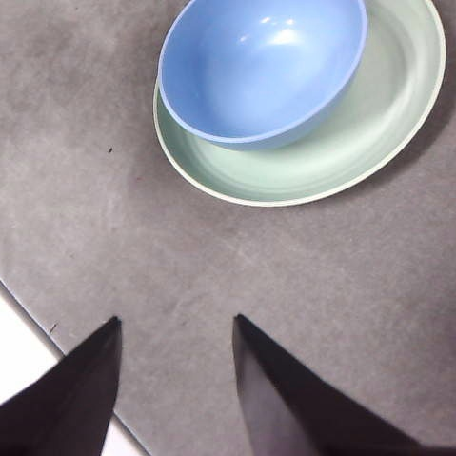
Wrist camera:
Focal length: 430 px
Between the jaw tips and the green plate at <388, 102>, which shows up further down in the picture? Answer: the jaw tips
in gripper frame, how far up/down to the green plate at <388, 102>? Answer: up 1.8 inches
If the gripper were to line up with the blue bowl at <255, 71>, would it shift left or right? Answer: right
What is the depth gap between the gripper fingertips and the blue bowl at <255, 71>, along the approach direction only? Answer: 9.9 inches
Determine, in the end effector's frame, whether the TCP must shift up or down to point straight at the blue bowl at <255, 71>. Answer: up
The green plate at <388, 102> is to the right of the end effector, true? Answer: yes
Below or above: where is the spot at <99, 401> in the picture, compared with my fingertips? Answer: below
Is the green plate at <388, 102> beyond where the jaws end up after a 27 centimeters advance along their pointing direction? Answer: no
